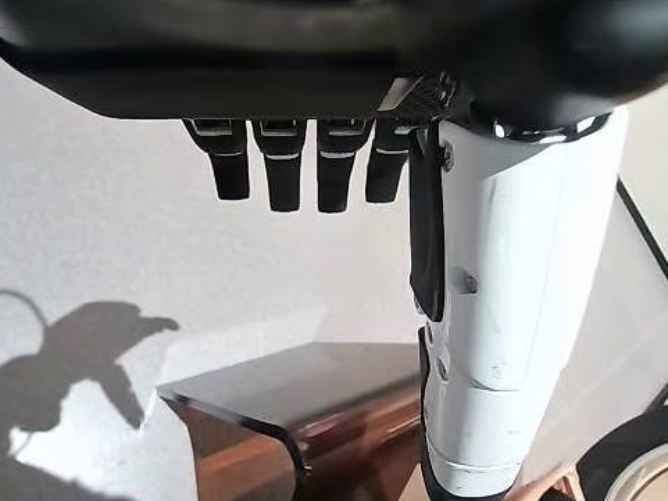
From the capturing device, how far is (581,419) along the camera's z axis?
1175mm

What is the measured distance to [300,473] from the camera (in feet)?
1.03

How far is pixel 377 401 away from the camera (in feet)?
1.24

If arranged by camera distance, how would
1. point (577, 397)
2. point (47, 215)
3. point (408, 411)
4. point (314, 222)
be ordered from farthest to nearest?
point (577, 397)
point (314, 222)
point (47, 215)
point (408, 411)

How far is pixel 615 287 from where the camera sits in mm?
1447

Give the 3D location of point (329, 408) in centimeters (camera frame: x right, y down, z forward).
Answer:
(-0.4, 12.7, 36.7)

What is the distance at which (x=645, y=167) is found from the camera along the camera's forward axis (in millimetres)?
1496

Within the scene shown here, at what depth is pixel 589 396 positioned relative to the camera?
1222mm

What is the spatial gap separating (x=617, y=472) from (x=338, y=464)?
1.344 ft

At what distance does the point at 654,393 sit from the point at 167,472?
142.0 centimetres

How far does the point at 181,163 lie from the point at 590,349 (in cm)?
118.3

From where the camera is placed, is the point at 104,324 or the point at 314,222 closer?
the point at 104,324

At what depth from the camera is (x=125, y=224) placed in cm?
65.5

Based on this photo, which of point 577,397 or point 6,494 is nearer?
point 6,494

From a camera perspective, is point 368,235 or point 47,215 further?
point 368,235

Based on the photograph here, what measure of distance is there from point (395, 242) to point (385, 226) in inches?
1.47

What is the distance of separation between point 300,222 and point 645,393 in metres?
1.20

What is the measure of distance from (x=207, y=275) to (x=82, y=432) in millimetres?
263

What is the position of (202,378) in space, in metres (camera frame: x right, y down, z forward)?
(-0.180, 0.173, 0.610)

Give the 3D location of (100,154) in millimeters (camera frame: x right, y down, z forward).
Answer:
(-352, -144, 663)

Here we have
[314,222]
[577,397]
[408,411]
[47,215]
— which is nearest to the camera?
[408,411]

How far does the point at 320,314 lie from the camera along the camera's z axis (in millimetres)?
792

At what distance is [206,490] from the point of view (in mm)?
613
